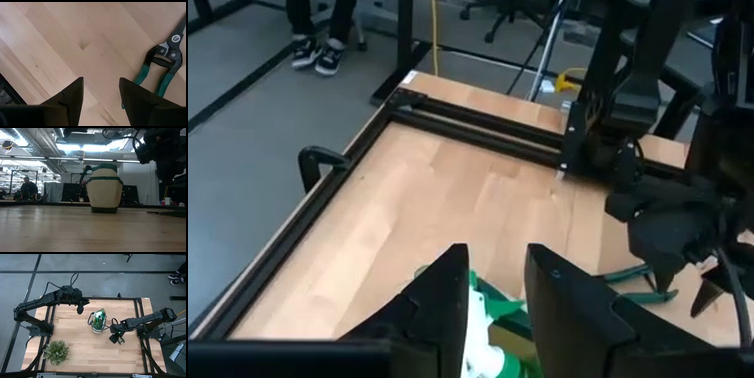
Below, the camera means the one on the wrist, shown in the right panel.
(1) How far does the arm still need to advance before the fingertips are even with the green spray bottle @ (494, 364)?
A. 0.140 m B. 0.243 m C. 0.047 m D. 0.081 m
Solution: A.
